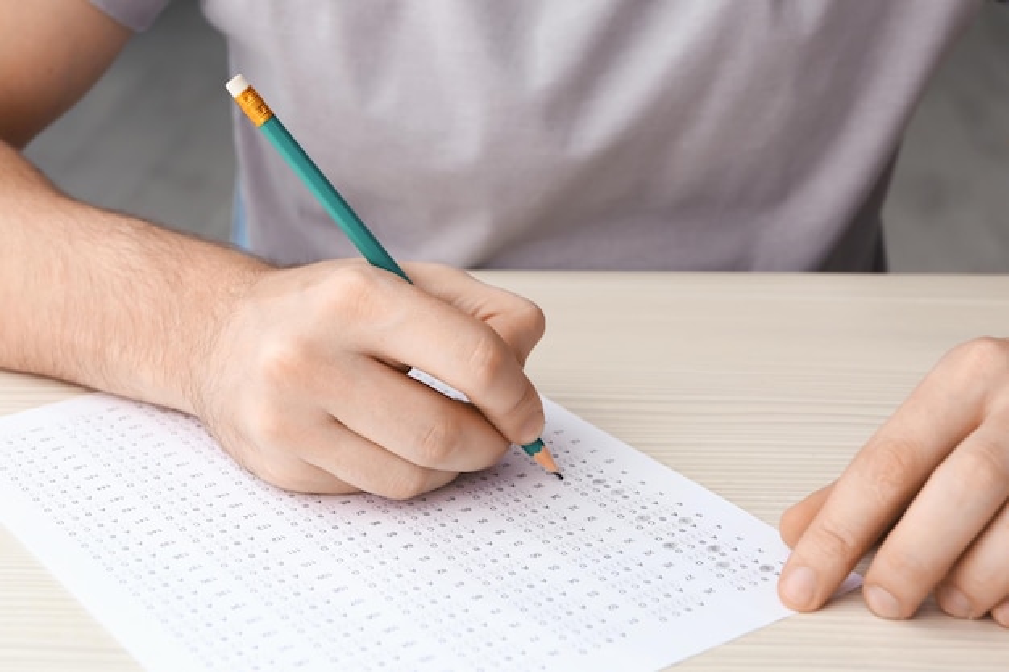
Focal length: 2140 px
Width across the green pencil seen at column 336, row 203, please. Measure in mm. For the green pencil seen at column 336, row 203, the width is 7 millimetres.
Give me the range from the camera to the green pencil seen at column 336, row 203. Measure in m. The estimated depth of the green pencil seen at column 336, row 203 from the camera is 0.746 metres.
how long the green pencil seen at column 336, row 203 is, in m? The overall length of the green pencil seen at column 336, row 203 works out to 0.178 metres.
